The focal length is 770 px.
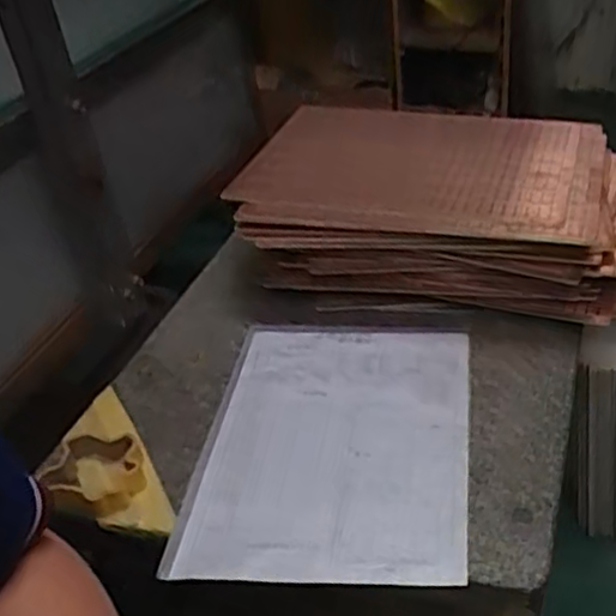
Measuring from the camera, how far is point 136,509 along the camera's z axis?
0.598 m

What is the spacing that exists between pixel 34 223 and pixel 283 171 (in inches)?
10.80

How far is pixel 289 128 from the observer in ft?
2.982

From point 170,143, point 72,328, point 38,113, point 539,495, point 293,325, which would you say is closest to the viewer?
point 539,495

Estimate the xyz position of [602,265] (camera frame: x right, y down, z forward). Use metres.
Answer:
(0.272, -0.040, 0.691)

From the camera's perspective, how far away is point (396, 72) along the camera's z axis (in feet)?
7.302

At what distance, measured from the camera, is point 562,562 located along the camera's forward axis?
3.758 ft

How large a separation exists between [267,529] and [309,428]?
0.117 metres

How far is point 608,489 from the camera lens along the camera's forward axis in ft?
3.524

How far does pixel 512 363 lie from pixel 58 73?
1.416ft

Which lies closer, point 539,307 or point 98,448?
point 98,448

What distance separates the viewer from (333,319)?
0.806 m

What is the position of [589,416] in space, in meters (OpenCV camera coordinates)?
(0.394, 0.150, 1.023)

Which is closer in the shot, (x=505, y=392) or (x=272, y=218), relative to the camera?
(x=505, y=392)

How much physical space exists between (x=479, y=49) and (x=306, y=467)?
68.64 inches

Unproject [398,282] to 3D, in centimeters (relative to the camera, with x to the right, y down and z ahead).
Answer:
(9.2, -2.4, 76.9)

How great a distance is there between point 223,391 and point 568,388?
0.309m

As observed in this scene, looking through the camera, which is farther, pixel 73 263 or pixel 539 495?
pixel 73 263

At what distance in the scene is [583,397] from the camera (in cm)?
100.9

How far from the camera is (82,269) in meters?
0.701

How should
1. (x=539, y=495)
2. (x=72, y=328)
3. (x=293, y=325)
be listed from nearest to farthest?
1. (x=539, y=495)
2. (x=72, y=328)
3. (x=293, y=325)

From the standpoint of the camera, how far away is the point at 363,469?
0.603m

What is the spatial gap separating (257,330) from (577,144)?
37.8 cm
